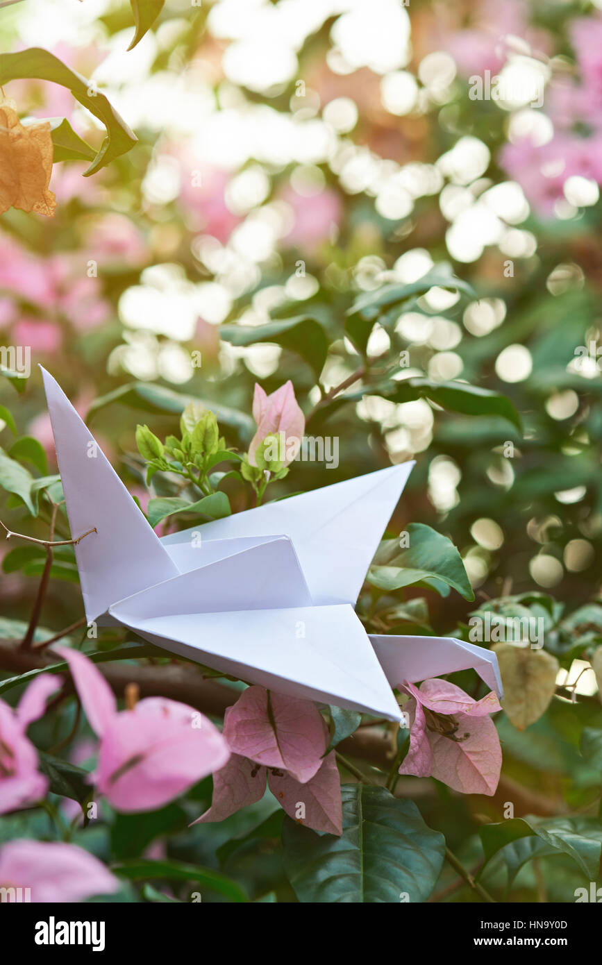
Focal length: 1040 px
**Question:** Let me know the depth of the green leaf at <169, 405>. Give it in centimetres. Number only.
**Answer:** 41.8

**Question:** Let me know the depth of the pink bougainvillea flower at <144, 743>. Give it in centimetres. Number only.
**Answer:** 24.8

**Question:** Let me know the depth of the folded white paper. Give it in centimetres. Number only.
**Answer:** 29.9

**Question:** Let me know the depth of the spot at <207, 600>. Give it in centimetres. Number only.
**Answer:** 29.9

